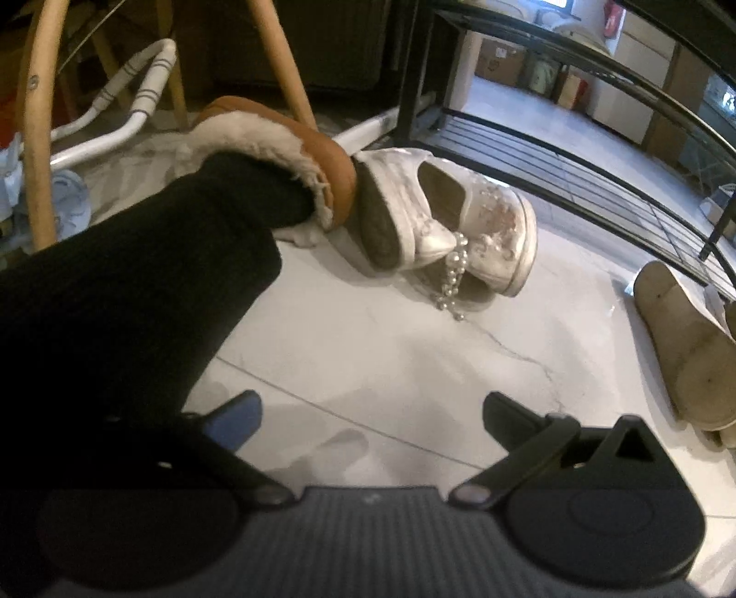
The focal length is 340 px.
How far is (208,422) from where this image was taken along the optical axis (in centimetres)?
9.5

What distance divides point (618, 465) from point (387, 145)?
1.437 ft

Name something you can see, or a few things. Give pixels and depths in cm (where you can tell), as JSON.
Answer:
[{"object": "black wire shoe rack", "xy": [569, 154]}, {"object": "tan fur-lined slipper", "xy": [294, 147], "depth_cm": 26.5}, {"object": "beige shoe", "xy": [685, 354]}]

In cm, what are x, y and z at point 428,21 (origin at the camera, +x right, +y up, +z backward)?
(6.9, 34.2, -28.7)

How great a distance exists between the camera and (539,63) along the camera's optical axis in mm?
1987

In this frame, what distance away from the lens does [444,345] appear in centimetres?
26.0

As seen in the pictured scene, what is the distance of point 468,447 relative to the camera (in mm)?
205

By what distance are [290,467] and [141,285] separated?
0.13 metres

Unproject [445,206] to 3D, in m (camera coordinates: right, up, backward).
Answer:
(0.073, 0.102, -0.313)

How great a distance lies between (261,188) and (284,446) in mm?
208

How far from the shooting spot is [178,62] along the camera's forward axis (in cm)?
41.0

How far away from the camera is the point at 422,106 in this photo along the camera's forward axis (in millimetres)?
552

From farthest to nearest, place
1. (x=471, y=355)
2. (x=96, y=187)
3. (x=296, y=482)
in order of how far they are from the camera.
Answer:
(x=96, y=187) > (x=471, y=355) > (x=296, y=482)

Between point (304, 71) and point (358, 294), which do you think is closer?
point (358, 294)

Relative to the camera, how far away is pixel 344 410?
213mm

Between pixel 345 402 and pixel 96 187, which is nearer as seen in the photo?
pixel 345 402

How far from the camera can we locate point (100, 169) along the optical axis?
41.1 cm
